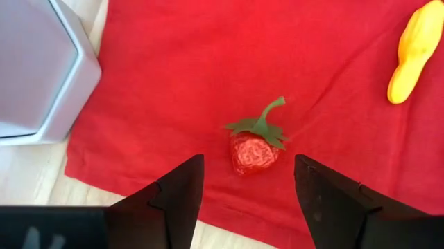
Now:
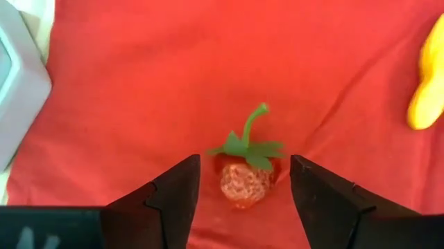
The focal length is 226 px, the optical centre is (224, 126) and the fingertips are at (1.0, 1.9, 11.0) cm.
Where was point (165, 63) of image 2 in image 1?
[192, 55]
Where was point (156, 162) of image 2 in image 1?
[184, 132]
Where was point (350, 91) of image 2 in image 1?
[340, 76]
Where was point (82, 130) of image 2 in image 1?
[125, 107]
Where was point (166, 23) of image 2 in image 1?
[194, 23]
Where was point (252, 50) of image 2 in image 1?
[262, 45]
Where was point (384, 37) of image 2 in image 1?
[369, 30]
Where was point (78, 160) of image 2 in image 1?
[121, 131]
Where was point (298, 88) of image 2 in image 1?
[299, 74]
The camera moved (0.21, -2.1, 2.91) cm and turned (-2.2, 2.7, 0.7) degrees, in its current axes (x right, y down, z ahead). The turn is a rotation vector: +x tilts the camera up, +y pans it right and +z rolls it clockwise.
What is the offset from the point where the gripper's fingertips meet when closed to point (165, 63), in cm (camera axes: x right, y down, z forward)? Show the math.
Match in image 1: (192, 55)
Lens distortion: small
Corrected for the turn = (192, 55) rotated by (2.2, -2.7, -0.7) degrees = (180, 45)
Parallax in y = 45 - 63 = -18 px
Pixels from centre = 45 - 126 = -81 px
Depth = (focal length * move down - pixels from centre * move ahead) / parallax = (226 * (-2.1) - (-81) * 2.91) / (-18) = (-474.6 - (-235.71)) / (-18) = -238.89 / (-18) = 13.3 cm
Right of the camera = (x - centre x) * depth / focal length = (165 - 224) * 13.3 / 226 = -3.5 cm
Down from the camera = (y - centre y) * depth / focal length = (63 - 126) * 13.3 / 226 = -3.7 cm
From the fingertips = (right, down, depth) - fingertips = (-3.5, -3.7, 13.3) - (1.0, 1.9, 11.0) = (-4.5, -5.6, 2.3) cm
Is that point where the fingertips would close? no
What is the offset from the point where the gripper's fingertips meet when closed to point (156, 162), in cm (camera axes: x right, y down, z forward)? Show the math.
Match in image 1: (184, 132)
Lens distortion: small
Corrected for the turn = (184, 132) rotated by (2.2, -2.7, -0.7) degrees = (173, 124)
Parallax in y = 124 - 162 = -38 px
Pixels from centre = 124 - 126 = -2 px
Depth = (focal length * move down - pixels from centre * move ahead) / parallax = (226 * (-2.1) - (-2) * 2.91) / (-38) = (-474.6 - (-5.82)) / (-38) = -468.78 / (-38) = 12.3 cm
Right of the camera = (x - centre x) * depth / focal length = (156 - 224) * 12.3 / 226 = -3.7 cm
Down from the camera = (y - centre y) * depth / focal length = (162 - 126) * 12.3 / 226 = 2.0 cm
From the fingertips = (right, down, depth) - fingertips = (-3.7, 2.0, 12.3) - (1.0, 1.9, 11.0) = (-4.7, 0.1, 1.3) cm
Is that point where the fingertips would close? maybe
